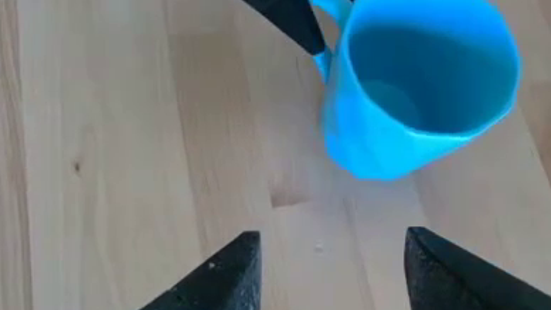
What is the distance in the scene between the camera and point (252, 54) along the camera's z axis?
31.8 cm

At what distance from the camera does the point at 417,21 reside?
0.782 ft

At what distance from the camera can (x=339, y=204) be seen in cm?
28.8

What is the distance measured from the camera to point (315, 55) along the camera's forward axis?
257 mm

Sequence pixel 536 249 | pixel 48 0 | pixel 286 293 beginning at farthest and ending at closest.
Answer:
pixel 48 0 > pixel 536 249 > pixel 286 293

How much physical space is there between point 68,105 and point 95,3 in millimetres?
77

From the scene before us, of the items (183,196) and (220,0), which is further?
(220,0)

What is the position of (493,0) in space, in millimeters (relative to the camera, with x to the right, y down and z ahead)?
(168, -119, 353)

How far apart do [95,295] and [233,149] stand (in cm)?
11.7

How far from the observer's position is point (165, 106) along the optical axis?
0.984 feet

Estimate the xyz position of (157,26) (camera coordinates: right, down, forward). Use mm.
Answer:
(-80, -87, 319)

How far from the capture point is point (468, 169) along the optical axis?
0.996 feet

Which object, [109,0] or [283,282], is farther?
[109,0]

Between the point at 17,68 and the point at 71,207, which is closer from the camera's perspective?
the point at 71,207

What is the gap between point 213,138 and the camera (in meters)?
0.296

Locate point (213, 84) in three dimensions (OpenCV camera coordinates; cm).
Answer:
(-4.1, -4.6, 30.8)

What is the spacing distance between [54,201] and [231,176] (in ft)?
0.346

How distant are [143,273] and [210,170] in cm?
7.3

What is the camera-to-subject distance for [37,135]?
287 millimetres

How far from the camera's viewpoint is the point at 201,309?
0.067 m

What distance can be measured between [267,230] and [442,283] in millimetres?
201

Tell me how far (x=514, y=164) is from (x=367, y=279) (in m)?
0.132

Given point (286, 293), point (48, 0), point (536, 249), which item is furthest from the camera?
point (48, 0)
